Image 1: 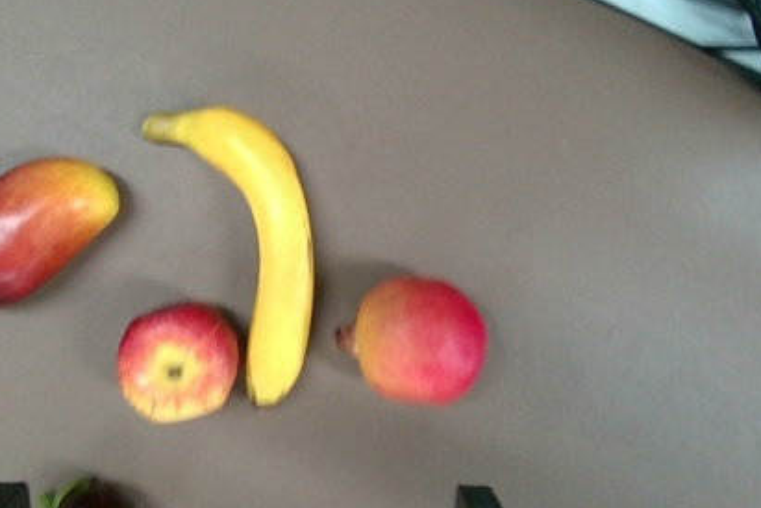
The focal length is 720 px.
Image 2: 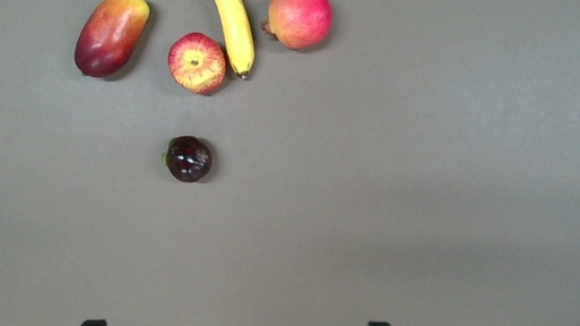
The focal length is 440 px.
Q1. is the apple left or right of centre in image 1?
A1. Left

